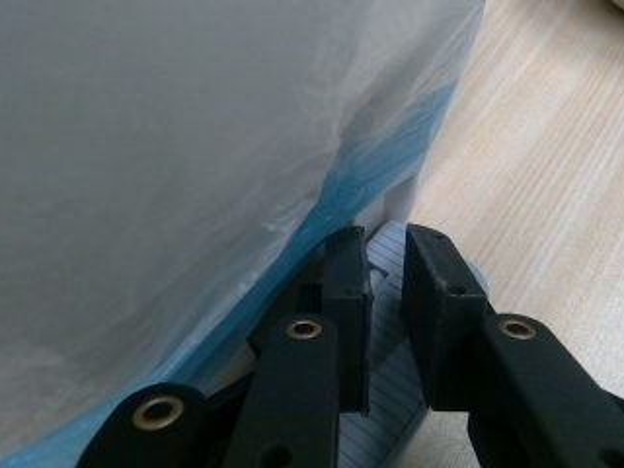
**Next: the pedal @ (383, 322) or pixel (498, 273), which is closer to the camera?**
the pedal @ (383, 322)

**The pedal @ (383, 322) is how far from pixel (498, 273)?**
50 millimeters

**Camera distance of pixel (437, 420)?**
90 millimeters

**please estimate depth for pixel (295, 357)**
62 millimeters

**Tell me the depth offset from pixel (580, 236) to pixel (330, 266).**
-43 millimeters

